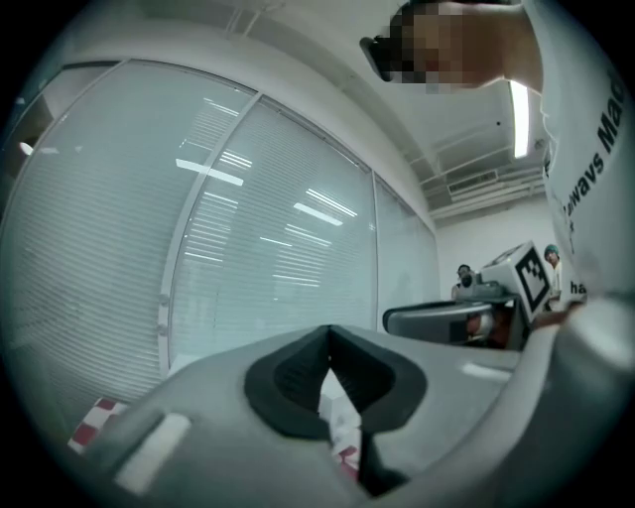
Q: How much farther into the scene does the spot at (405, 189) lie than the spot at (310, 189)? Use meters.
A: 1.1 m
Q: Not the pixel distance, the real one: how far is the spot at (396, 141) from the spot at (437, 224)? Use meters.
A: 1.9 m
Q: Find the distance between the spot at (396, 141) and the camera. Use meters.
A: 2.0 m
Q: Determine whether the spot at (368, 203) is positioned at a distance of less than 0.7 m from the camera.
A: No
